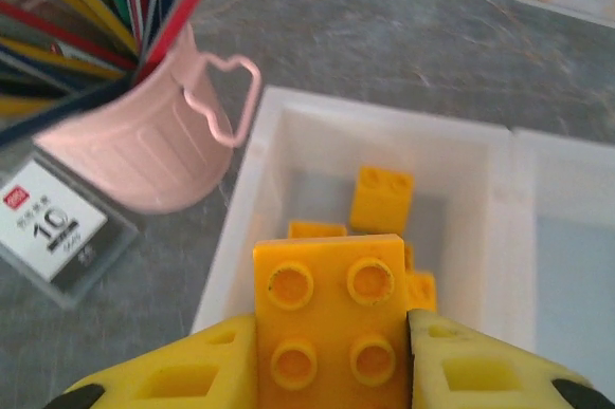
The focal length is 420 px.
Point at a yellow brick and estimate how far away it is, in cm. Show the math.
Pixel: (328, 292)
Edge pixels: (257, 340), (407, 334)
Size in pixels = √((407 - 257)² + (340 - 334)²) = 150 px
Physical size ≈ 2.9 cm
Depth = focal length · physical size / size in pixels = 420 · 2.9 / 150 = 8.1 cm
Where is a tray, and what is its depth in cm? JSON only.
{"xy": [235, 234], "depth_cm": 17.5}
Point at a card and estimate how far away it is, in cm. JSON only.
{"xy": [53, 234], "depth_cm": 24.0}
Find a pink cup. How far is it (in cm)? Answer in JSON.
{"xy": [138, 154], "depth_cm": 19.3}
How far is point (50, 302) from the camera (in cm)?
23.7
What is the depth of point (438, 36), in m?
0.32
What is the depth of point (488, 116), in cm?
29.1
